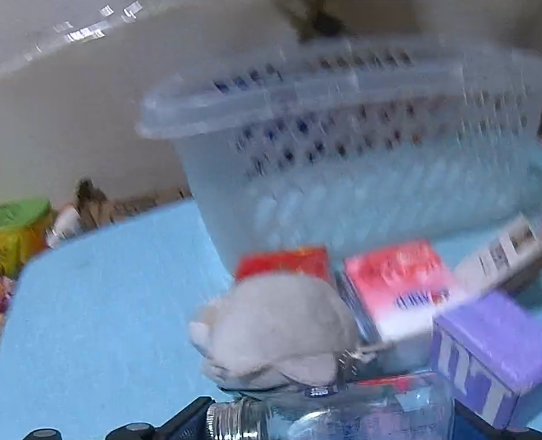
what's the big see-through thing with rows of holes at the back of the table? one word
basket
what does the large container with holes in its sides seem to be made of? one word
plastic
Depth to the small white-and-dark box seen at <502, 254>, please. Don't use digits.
nineteen centimetres
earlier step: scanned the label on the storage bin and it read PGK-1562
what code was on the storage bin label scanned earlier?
PGK-1562
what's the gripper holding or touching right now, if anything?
a clear container with a ridged metallic-looking end
